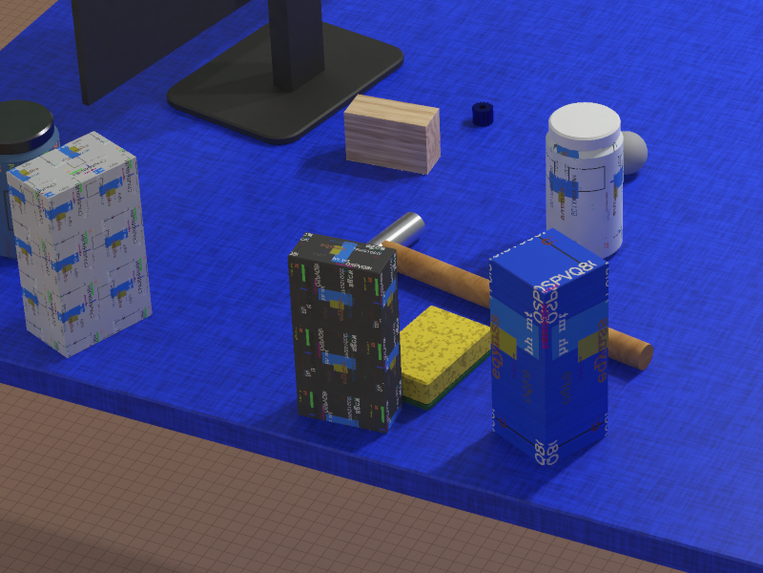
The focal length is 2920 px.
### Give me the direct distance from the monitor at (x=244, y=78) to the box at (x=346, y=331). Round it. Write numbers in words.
two feet

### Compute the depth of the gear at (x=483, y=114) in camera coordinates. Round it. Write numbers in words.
ten feet

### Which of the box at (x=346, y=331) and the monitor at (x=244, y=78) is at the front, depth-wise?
the box

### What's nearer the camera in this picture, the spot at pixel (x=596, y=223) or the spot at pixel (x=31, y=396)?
the spot at pixel (x=596, y=223)

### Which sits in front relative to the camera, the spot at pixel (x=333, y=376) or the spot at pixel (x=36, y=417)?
the spot at pixel (x=333, y=376)

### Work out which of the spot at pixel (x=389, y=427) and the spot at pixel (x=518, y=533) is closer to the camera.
the spot at pixel (x=389, y=427)

